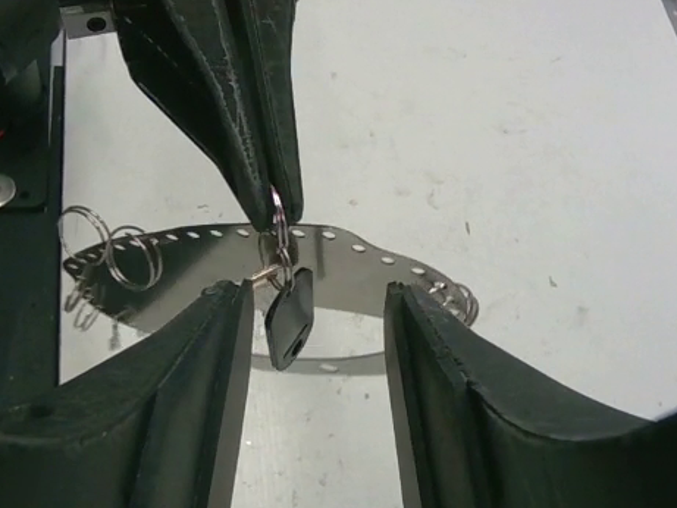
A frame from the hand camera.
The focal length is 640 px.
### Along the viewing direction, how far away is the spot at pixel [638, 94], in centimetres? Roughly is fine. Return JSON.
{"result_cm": 72}

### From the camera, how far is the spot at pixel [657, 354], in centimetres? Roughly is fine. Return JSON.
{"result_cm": 59}

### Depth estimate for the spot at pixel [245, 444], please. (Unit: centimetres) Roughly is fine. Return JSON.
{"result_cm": 47}

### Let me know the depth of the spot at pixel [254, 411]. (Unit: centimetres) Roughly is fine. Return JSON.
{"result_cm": 48}

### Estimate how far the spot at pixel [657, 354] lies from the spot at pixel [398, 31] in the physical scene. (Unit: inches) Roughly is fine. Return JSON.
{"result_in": 16}

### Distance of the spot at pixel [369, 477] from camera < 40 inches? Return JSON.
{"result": true}

